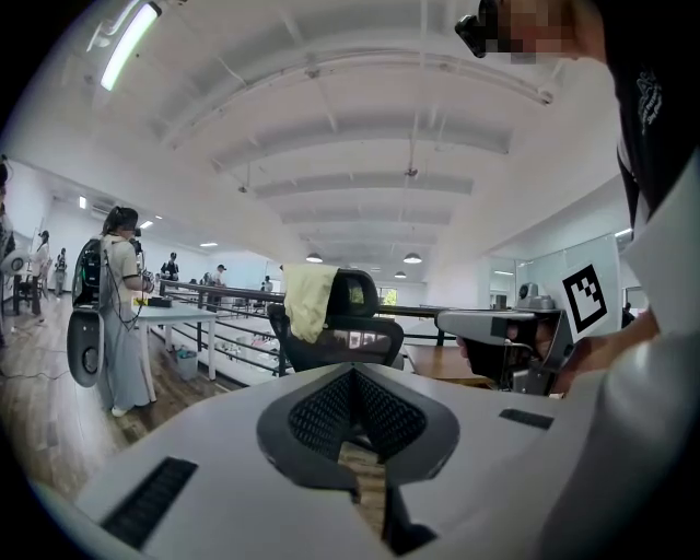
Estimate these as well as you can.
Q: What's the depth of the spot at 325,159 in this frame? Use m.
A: 2.750 meters
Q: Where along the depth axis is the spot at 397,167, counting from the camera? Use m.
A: 2.818 meters
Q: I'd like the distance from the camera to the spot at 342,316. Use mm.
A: 488 millimeters
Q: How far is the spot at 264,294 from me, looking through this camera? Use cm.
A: 155.1 centimeters
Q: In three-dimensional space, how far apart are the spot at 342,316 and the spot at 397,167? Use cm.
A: 341.3 centimeters
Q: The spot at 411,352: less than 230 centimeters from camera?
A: yep
